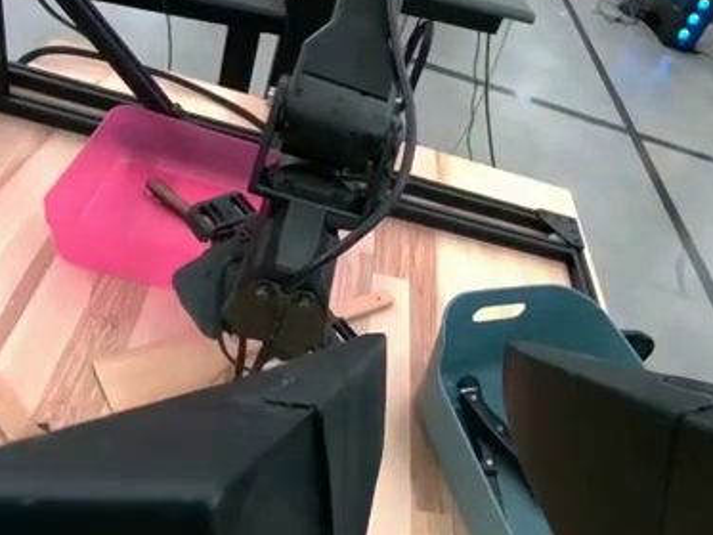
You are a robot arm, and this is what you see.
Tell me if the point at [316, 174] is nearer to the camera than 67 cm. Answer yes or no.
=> yes
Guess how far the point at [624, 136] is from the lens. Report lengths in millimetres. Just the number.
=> 3281
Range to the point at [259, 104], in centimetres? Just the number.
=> 87.1
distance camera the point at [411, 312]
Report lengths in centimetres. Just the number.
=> 68.2
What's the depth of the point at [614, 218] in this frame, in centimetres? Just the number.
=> 269.5
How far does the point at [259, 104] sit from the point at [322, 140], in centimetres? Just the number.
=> 53.0
